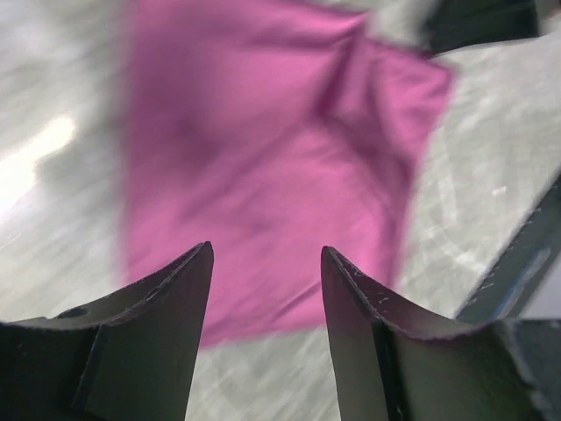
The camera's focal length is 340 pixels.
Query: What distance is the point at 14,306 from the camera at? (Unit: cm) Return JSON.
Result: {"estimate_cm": 19.8}
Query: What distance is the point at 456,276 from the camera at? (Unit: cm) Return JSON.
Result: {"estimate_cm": 38.7}
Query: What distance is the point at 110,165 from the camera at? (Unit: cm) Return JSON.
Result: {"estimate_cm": 20.3}
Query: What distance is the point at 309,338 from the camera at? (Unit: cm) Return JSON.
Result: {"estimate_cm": 30.8}
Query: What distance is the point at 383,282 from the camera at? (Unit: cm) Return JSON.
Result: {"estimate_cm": 33.0}
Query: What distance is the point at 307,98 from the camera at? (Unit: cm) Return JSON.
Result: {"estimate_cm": 25.0}
